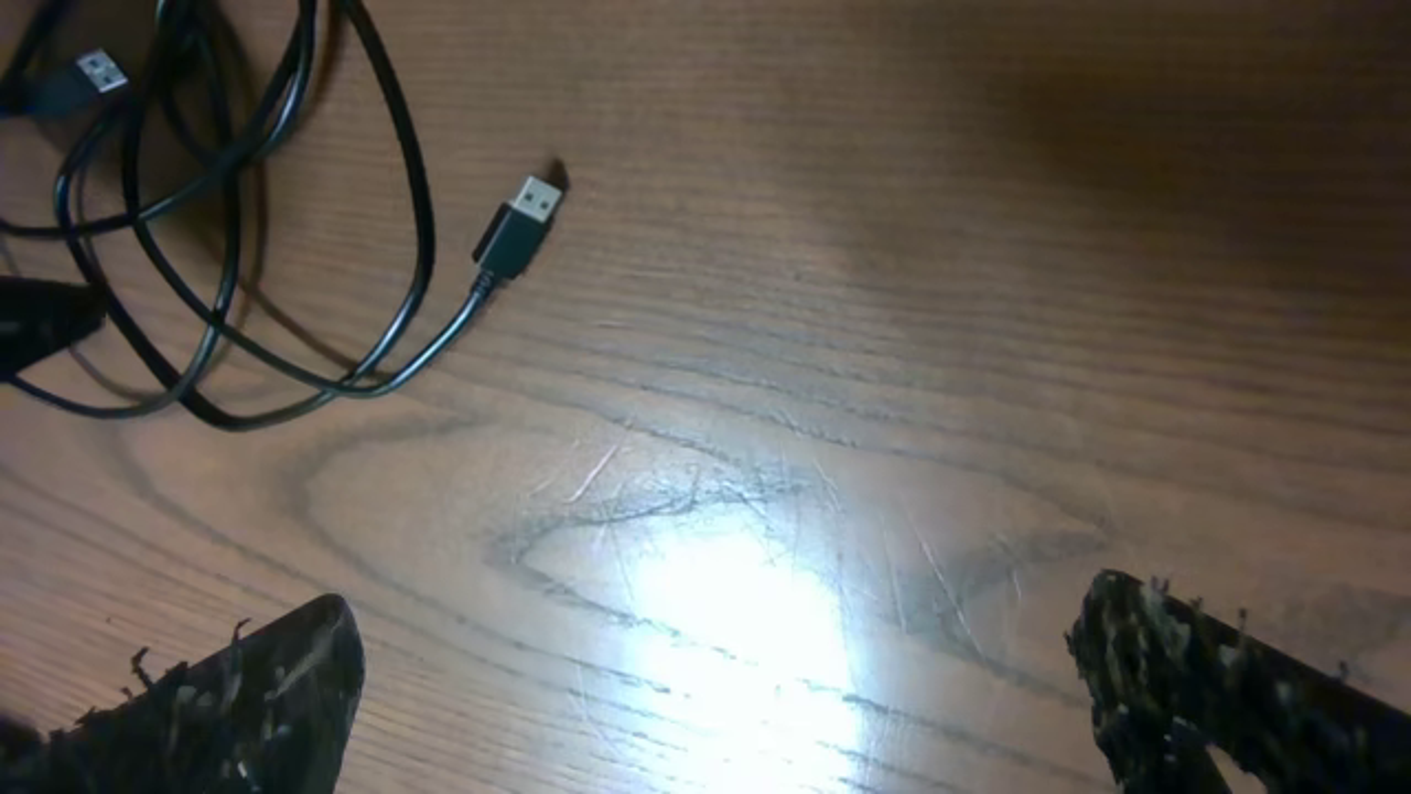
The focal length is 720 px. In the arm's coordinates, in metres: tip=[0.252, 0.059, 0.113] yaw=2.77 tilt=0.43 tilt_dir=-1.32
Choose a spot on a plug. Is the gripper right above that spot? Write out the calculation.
Plug: pixel (519, 226)
Going straight down, the gripper lands at: (809, 477)
Error right in the image ≈ -0.089 m
Error up in the image ≈ 0.076 m
Image right, in the arm's axes = (cos(yaw), sin(yaw)) = (cos(2.77), sin(2.77)) = (-0.932, 0.363)
Image up, in the arm's axes = (-sin(yaw), cos(yaw)) = (-0.363, -0.932)
Move = error right × image right + error up × image up = -0.089 × (-0.932, 0.363) + 0.076 × (-0.363, -0.932) = (0.055, -0.103) m
New position = tip + move = (0.252, 0.059) + (0.055, -0.103) = (0.307, -0.044) m
Length of the move = √(0.055² + (-0.103)²) = 0.117 m
Lined up (within 0.02 m)? 0.117 ≥ 0.02, so no
